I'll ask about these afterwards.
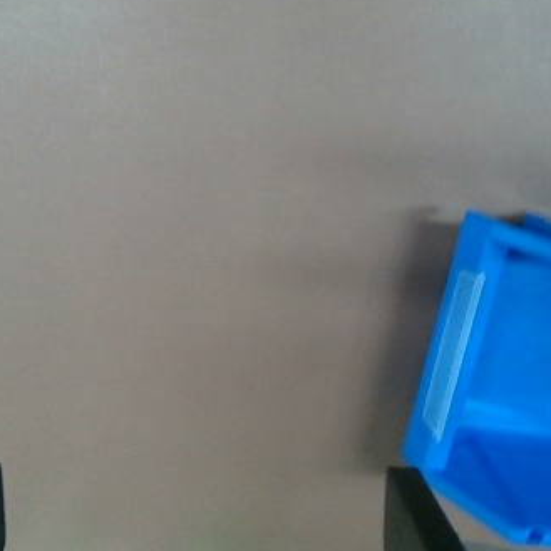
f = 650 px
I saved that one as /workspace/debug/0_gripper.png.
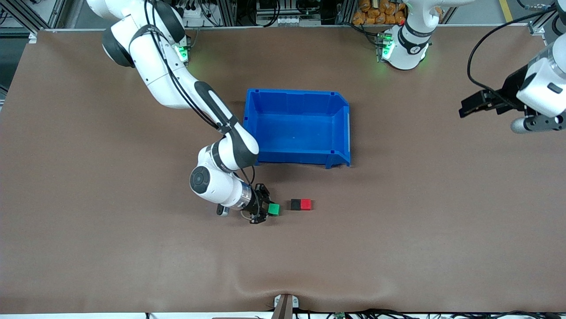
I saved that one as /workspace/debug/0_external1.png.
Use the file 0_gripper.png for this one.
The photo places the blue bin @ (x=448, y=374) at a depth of 548 millimetres.
